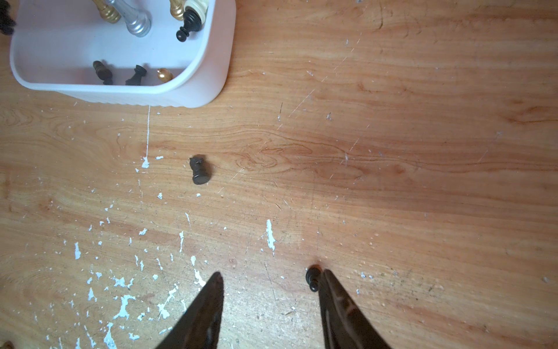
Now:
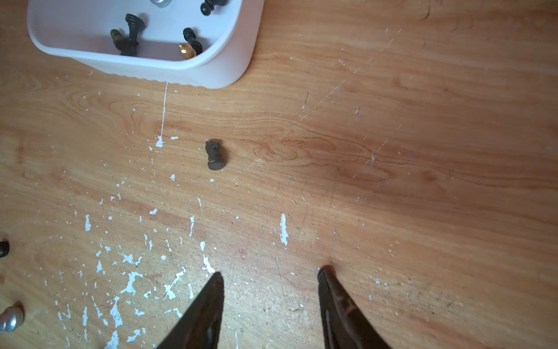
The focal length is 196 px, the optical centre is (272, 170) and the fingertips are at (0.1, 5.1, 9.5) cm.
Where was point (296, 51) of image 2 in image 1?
[268, 66]
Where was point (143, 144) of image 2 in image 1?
[129, 166]
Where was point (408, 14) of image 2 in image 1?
[364, 26]
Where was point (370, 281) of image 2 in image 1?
[356, 275]
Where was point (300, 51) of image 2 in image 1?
[272, 66]
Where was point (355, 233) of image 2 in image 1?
[337, 231]
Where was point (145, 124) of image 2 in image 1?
[131, 147]
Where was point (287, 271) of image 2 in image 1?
[277, 275]
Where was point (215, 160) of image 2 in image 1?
[199, 175]
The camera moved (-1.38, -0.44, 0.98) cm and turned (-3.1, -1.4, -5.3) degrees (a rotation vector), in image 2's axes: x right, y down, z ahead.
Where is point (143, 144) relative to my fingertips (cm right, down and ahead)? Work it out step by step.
Match in image 1: (129, 166)
Lens distortion: small
Corrected for the turn = (129, 166) rotated by (3.1, 1.4, 5.3) degrees = (137, 143)
Parallax in x = 137 - 143 = -6 px, too small to triangulate
Depth ≈ 24.1 cm
Right of the camera ≈ -15.9 cm
Down from the camera ≈ -3.0 cm
From the fingertips = (right, down, depth) - fingertips = (-15.9, -3.0, 24.1) - (0.1, 5.1, 9.5) = (-16.0, -8.1, 14.6) cm
Between the fingers? no
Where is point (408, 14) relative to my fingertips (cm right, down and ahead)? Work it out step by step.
Match in image 1: (364, 26)
Lens distortion: small, but non-square pixels can throw off triangulation
Depth ≈ 18.2 cm
Right of the camera ≈ 12.7 cm
Down from the camera ≈ -13.5 cm
From the fingertips = (right, down, depth) - fingertips = (12.7, -13.5, 18.2) - (0.1, 5.1, 9.5) = (12.6, -18.6, 8.7) cm
Between the fingers? no
